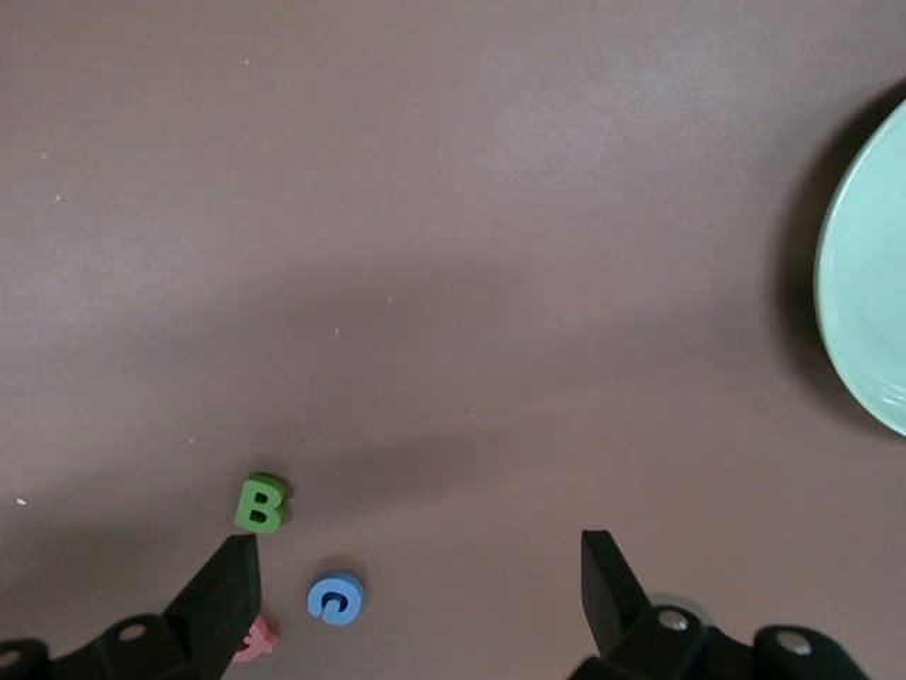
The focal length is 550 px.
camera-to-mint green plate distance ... 27.3 cm.
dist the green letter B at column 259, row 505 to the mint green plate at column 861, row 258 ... 34.3 cm.
